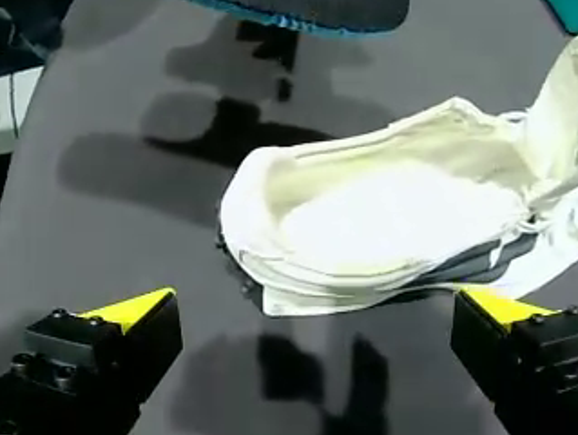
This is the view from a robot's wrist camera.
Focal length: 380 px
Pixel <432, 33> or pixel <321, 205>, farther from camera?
pixel <432, 33>

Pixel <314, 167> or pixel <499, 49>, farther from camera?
pixel <499, 49>

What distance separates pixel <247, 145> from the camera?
298 mm

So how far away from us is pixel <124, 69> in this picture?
339 mm

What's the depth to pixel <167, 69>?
334 mm

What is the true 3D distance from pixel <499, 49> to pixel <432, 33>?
73 mm

